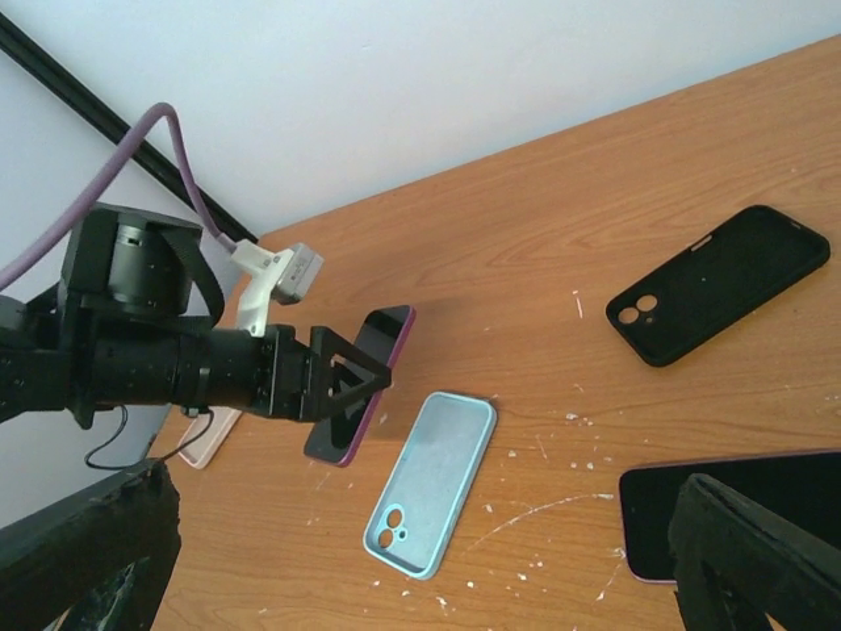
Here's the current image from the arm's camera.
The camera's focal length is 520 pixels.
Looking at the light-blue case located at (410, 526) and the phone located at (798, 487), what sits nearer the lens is the phone.
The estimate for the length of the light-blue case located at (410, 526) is 15.3 cm.
